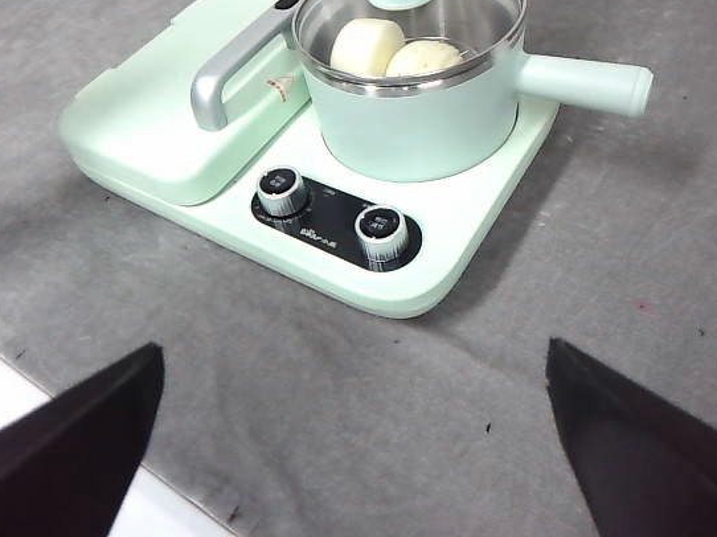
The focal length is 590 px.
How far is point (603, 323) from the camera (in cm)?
39.0
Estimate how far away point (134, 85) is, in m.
0.501
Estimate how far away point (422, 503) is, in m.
0.339
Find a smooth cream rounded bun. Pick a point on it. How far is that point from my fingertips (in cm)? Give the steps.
Where the fingertips would meet: at (359, 360), depth: about 12.3 cm
Smooth cream rounded bun: at (365, 44), depth: about 42.5 cm
Forward = object depth - fingertip depth = 42.5 - 12.3 = 30.2 cm
Right of the fingertips: about 0.7 cm
Down from the fingertips: about -15.3 cm
Straight-line distance = sqrt(forward^2 + right^2 + down^2) = sqrt(30.2^2 + 0.7^2 + (-15.3)^2) = 33.9 cm
